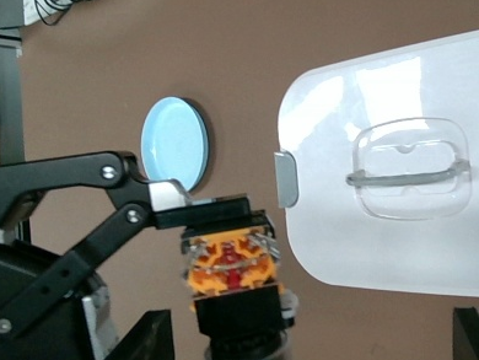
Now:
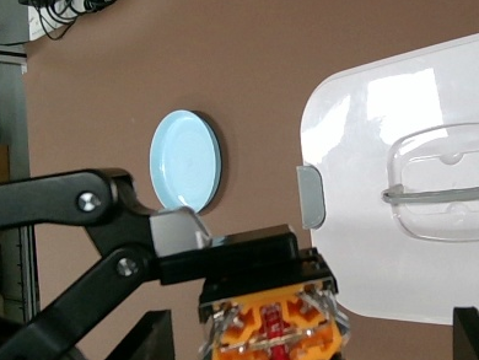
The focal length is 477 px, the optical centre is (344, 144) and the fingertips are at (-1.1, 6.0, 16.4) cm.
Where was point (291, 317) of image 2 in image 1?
[241, 250]
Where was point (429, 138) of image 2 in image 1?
[388, 130]
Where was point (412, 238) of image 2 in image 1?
[371, 217]
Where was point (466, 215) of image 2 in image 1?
[417, 197]
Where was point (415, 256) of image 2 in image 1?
[373, 232]
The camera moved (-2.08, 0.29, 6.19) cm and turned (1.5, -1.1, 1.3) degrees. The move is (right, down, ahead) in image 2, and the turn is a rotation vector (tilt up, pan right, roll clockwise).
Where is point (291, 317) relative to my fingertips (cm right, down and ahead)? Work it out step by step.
Same point in image 1: (241, 250)
Lens distortion: small
Without the rotation = (241, 250) rotated by (-1.5, 1.1, -1.3) degrees = (253, 265)
Disparity in y = 265 - 317 = -52 px
Pixels from centre = 265 - 144 = 121 px
Depth = (focal length * move down - pixels from centre * move ahead) / disparity = (477 * 0.29 - 121 * 6.19) / (-52) = (138.33 - 748.99) / (-52) = -610.66 / (-52) = 11.7 cm
Right of the camera = (x - centre x) * depth / focal length = (291 - 344) * 11.7 / 477 = -1.3 cm
Down from the camera = (y - centre y) * depth / focal length = (317 - 144) * 11.7 / 477 = 4.2 cm
From the fingertips = (right, down, depth) - fingertips = (-1.3, 4.2, 11.7) - (-1.1, 6.0, 16.4) = (-0.2, -1.8, -4.7) cm
Between the fingers? no
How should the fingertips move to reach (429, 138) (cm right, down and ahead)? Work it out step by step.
Same point in image 1: (388, 130)
Lens distortion: small
Without the rotation = (388, 130) rotated by (-1.5, 1.1, -1.3) degrees = (397, 141)
Disparity in x = 397 - 429 = -32 px
Pixels from centre = 397 - 344 = 53 px
Depth = (focal length * move right - pixels from centre * move ahead) / disparity = (477 * (-2.08) - 53 * 6.19) / (-32) = (-992.16 - 328.07) / (-32) = -1320.23 / (-32) = 41.3 cm
Right of the camera = (x - centre x) * depth / focal length = (429 - 344) * 41.3 / 477 = 7.4 cm
Down from the camera = (y - centre y) * depth / focal length = (138 - 144) * 41.3 / 477 = -0.5 cm
From the fingertips = (right, down, depth) - fingertips = (7.4, -0.5, 41.3) - (-1.1, 6.0, 16.4) = (8.5, -6.5, 24.9) cm
Between the fingers? no
